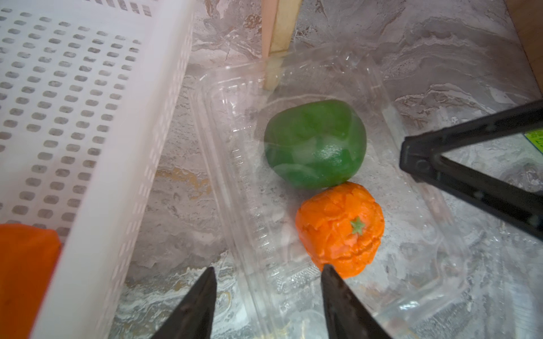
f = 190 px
1. A horizontal line sweeps up the photo from the bottom edge. Which of the green fruit seen at x=315, y=143 or the orange seen at x=341, y=229 does it touch first?
Options: the green fruit | the orange
the orange
2. Cropping slivers off the image's upper edge, which object is lost sooner, the green fruit seen at x=315, y=143 or the orange seen at x=341, y=229?
Options: the orange | the green fruit
the green fruit
